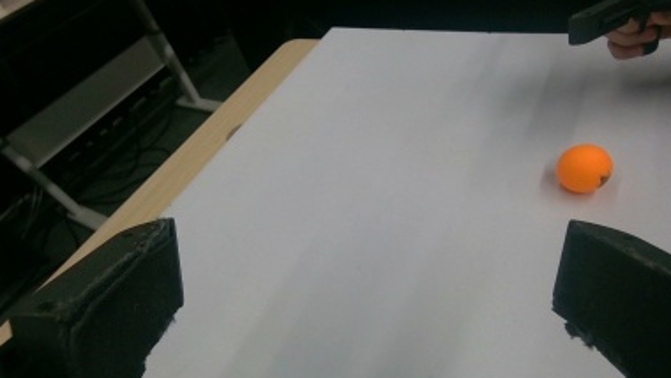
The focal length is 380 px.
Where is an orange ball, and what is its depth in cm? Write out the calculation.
Location: (585, 163)
Opposite edges: (584, 143), (584, 191)
Apparent size = 191 − 143 = 48 px
Physical size ≈ 3.9 cm
Depth = focal length × physical size ÷ apparent size = 380 × 3.9 ÷ 48 = 30.9 cm
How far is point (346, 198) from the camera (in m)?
0.382
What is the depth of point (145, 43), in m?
1.679
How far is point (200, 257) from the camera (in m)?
0.375
